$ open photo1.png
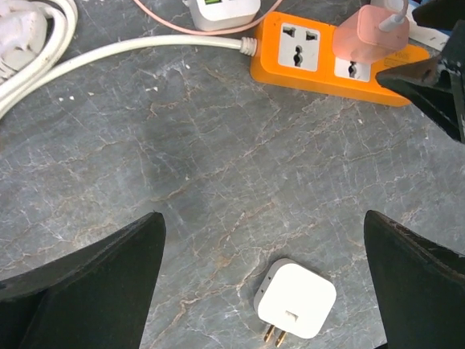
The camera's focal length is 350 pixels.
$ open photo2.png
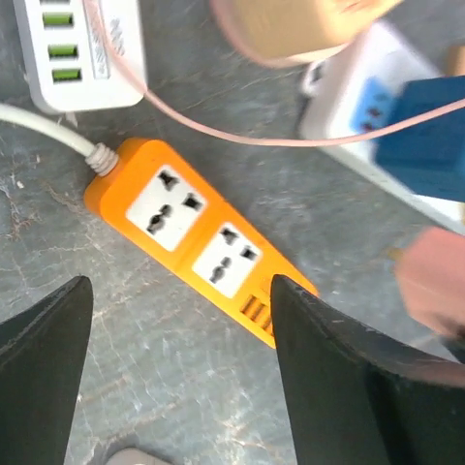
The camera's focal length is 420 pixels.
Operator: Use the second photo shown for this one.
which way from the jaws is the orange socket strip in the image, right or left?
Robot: Left.
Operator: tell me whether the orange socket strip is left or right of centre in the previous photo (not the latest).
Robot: Right.
